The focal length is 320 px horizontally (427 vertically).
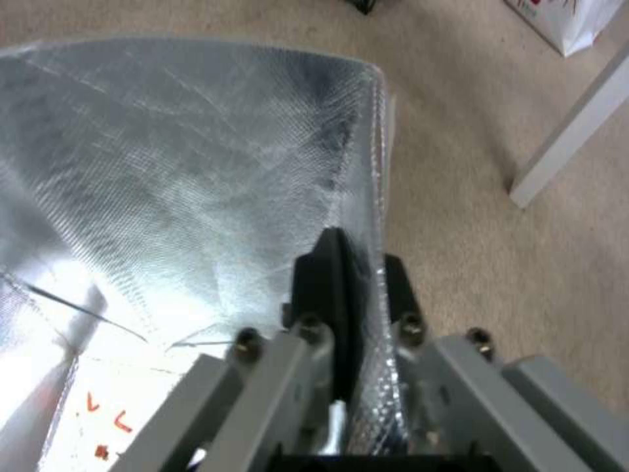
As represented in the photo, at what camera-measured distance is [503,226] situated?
520 mm

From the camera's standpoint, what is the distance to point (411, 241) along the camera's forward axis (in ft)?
1.508

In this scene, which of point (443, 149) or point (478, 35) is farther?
point (478, 35)

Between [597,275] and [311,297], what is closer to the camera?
[311,297]

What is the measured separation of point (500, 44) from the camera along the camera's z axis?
81.4 cm

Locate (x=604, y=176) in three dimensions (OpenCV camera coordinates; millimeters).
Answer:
(596, -96, 656)

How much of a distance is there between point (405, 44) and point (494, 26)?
333mm

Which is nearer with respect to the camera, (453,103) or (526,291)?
(526,291)

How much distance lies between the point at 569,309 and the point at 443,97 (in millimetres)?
363

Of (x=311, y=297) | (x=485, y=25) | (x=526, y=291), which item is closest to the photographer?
(x=311, y=297)

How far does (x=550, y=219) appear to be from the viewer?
1.826ft

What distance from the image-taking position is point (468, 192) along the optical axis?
537 millimetres

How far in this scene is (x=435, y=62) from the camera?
0.700 meters

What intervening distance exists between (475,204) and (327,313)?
504 millimetres

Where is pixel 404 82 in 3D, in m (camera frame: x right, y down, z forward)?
(0.175, -0.234, 0.635)

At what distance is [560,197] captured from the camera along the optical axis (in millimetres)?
590

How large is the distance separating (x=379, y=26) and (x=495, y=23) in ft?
1.287

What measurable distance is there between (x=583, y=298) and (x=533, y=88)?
0.442 m

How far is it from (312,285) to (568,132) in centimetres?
51.9

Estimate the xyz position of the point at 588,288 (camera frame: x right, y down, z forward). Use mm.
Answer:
(432, 60, 503)

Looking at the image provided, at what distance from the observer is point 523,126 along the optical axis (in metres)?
0.668

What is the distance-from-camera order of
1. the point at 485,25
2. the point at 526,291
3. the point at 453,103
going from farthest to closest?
the point at 485,25, the point at 453,103, the point at 526,291

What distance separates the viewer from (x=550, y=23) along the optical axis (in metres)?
0.870
